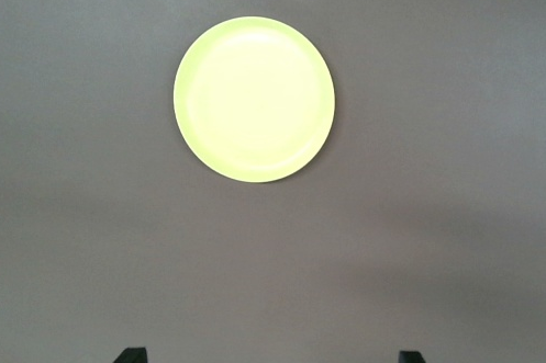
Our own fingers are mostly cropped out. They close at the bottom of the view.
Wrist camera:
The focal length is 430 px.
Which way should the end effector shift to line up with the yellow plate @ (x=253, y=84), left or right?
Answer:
Left.
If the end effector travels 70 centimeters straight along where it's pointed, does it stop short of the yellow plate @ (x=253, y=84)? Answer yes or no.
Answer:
No.
